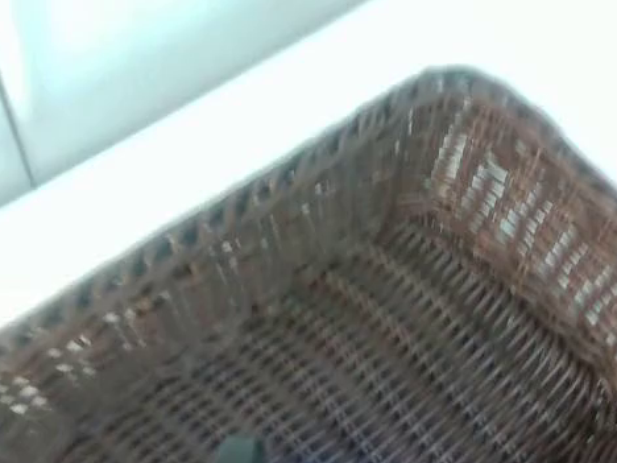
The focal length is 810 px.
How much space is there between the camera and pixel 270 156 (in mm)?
413

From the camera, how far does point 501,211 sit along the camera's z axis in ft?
1.211

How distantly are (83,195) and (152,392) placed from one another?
0.109m

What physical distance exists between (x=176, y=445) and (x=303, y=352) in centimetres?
6.8

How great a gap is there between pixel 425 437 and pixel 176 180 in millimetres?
171

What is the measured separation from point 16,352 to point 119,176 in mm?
137

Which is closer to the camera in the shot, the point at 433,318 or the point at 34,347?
the point at 34,347

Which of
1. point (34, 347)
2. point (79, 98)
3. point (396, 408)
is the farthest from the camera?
point (79, 98)

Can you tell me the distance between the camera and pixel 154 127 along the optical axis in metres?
0.412

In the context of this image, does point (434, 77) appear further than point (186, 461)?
Yes

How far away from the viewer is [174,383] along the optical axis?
13.32 inches

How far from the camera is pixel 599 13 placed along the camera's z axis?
49.1cm

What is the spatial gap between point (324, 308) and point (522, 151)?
11.0 cm

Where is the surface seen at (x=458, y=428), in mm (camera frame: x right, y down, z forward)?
(64, 85, 347)

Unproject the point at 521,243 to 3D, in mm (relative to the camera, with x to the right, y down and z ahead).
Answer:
(96, 5, 368)

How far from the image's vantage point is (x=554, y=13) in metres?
0.485

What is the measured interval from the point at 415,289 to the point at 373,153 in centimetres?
6.8

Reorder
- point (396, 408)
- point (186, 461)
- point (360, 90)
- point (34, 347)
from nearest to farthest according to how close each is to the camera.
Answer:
1. point (34, 347)
2. point (186, 461)
3. point (396, 408)
4. point (360, 90)

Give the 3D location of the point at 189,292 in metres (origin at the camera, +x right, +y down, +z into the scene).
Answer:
(-0.047, 0.024, 0.317)

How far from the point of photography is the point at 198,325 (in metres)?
0.334

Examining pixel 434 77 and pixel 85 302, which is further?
pixel 434 77

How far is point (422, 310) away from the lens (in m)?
0.369

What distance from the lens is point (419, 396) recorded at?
13.80 inches
